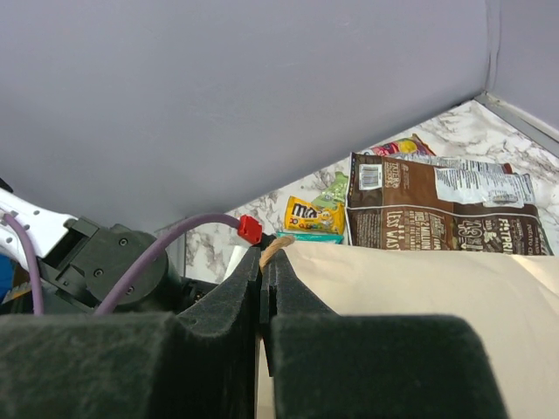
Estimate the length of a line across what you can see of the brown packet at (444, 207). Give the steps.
True size ≈ 24.5 cm
Edge pixels: (346, 199), (537, 216)
Size in pixels = √((537 - 346)² + (216 - 199)²) = 192 px
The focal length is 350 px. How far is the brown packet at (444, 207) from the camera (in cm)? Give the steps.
Distance from the camera = focal length · true size / size in pixels = 350 · 24.5 / 192 = 44.7 cm
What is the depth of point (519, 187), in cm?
46.5
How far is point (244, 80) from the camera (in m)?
0.636
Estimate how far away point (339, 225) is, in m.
0.619
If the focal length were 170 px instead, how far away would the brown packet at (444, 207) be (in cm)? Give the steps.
Distance from the camera = focal length · true size / size in pixels = 170 · 24.5 / 192 = 21.7 cm
